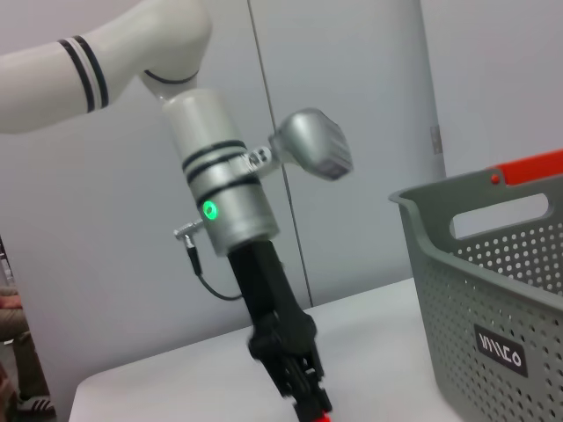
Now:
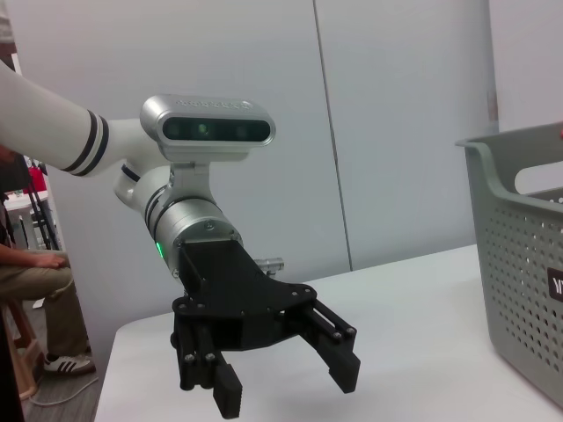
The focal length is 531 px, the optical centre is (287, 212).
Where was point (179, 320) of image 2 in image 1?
moved
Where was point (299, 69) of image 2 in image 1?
[248, 114]
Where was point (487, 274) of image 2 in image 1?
[427, 321]
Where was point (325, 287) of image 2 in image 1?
hidden
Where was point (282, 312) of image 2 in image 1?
moved
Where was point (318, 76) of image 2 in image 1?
[268, 119]
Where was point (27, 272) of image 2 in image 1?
out of view
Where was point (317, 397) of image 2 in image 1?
out of view
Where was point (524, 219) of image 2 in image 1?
[451, 276]
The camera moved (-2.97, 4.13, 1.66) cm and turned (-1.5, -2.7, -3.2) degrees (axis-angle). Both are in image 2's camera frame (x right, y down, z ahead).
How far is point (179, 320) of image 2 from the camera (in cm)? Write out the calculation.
Same point in image 1: it moved, so can't triangulate
Depth ~ 34.5 cm
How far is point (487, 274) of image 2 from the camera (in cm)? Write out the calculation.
Same point in image 1: (427, 321)
Lens distortion: small
With the camera's turn undone = (427, 321) rotated by (1.5, 2.7, 3.2) degrees = (447, 316)
Parallax in y = 316 - 274 = 42 px
Pixels from centre = 316 - 212 = 104 px
Depth = (focal length * move down - pixels from centre * move ahead) / parallax = (531 * 4.13 - 104 * 1.66) / 42 = (2193.03 - 172.64) / 42 = 2020.39 / 42 = 48.1 cm
